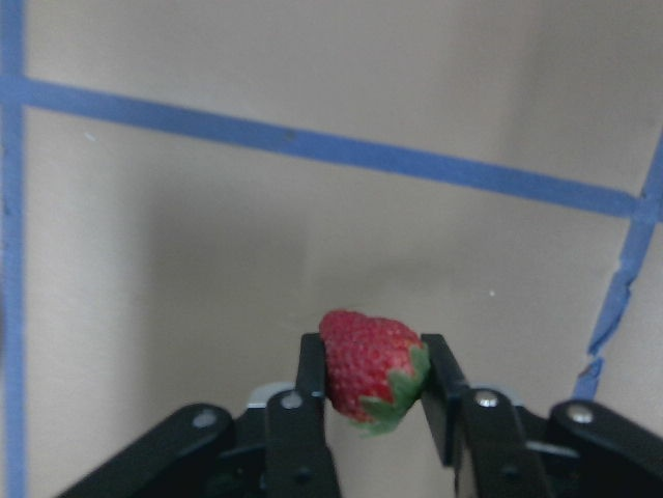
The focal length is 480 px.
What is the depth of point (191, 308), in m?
0.195
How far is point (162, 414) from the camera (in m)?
0.208
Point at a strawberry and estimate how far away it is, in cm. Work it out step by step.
Pixel: (378, 363)
Edges: (370, 318), (385, 431)
Apparent span = √((385 - 370)² + (431 - 318)²) = 114 px
True span ≈ 3.3 cm
Distance from the camera = focal length × true span / apparent span = 480 × 3.3 / 114 = 13.9 cm
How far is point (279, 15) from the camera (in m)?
0.167
